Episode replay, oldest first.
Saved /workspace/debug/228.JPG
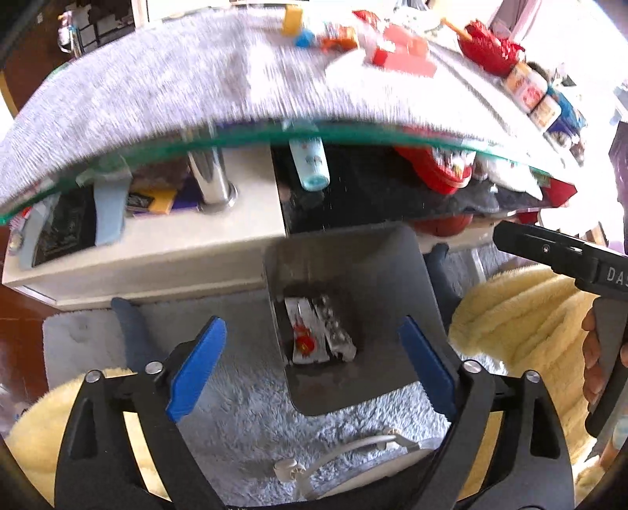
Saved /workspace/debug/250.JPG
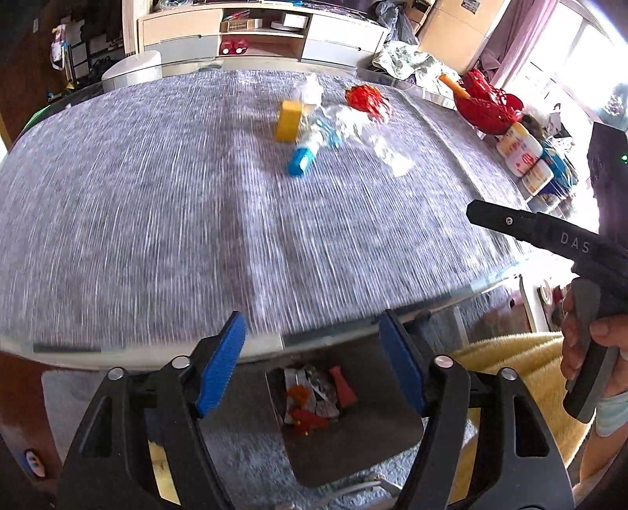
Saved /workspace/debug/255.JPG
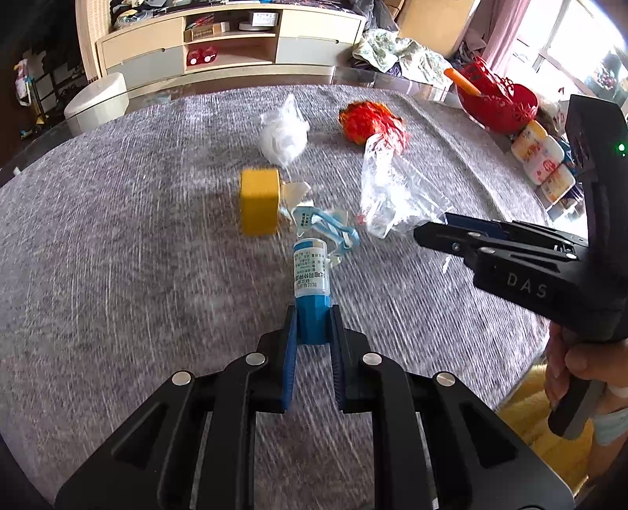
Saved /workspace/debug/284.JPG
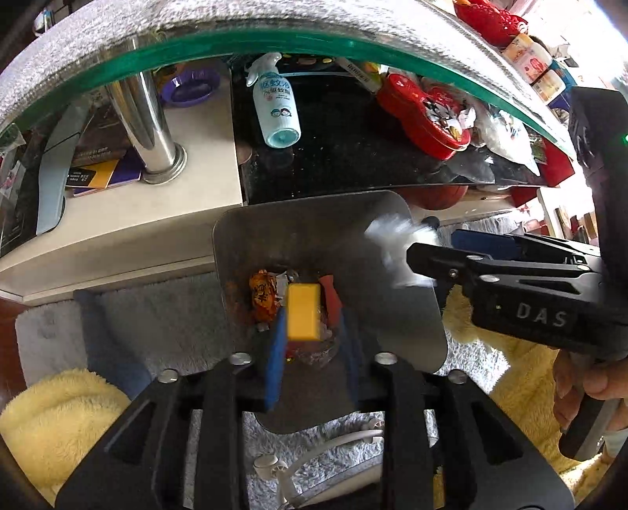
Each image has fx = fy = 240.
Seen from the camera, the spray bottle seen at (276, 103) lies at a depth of 21 cm.
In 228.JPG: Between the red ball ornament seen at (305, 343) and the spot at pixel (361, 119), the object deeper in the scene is the red ball ornament seen at (305, 343).
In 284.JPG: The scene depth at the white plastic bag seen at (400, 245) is 23 cm.
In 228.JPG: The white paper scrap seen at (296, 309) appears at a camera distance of 44 cm.
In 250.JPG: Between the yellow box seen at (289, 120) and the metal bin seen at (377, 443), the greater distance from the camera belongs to the metal bin.
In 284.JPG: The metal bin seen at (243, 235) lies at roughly 20 cm from the camera.
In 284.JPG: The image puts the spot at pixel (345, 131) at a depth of 27 cm.
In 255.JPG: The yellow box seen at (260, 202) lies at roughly 12 cm from the camera.
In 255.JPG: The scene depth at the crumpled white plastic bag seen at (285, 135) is 16 cm.
